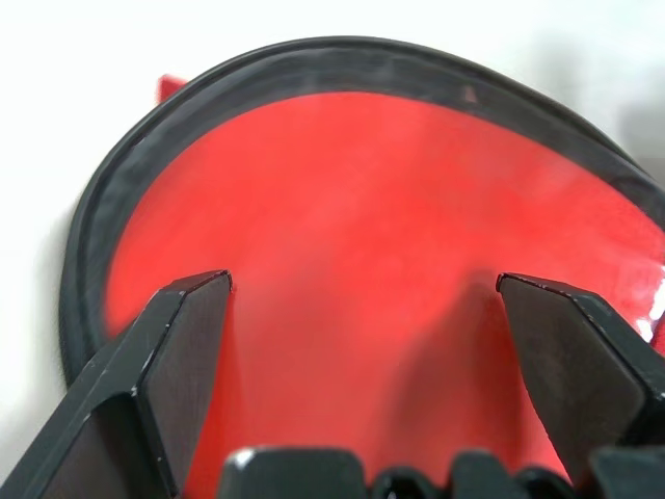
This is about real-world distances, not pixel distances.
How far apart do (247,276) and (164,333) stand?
0.132 ft

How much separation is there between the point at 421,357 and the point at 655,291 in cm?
7.1

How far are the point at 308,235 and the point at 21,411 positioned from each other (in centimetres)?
8.0

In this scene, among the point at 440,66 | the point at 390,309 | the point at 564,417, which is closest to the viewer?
the point at 564,417

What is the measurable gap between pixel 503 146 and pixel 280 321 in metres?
0.10

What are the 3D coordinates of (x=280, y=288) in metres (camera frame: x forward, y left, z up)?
(0.104, 0.013, -0.009)

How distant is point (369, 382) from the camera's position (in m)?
0.10

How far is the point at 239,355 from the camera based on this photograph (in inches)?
3.71

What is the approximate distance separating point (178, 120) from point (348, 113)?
0.06 meters

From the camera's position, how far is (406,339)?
100mm

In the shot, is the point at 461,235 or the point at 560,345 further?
the point at 461,235

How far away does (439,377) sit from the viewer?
9.6 centimetres

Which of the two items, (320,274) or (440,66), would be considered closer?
(320,274)

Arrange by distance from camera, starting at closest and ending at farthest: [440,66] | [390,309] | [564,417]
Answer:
1. [564,417]
2. [390,309]
3. [440,66]

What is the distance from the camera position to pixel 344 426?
0.298 feet

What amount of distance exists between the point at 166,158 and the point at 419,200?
0.07m

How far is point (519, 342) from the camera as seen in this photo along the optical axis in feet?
0.31

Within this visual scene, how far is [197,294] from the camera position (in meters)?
0.08

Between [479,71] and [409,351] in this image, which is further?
[479,71]

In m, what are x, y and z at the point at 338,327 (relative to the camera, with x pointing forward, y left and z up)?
(0.101, -0.001, -0.019)

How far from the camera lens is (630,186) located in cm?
13.0

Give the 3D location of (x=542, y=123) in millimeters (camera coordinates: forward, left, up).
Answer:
(144, -75, 46)

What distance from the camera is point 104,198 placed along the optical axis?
104 millimetres
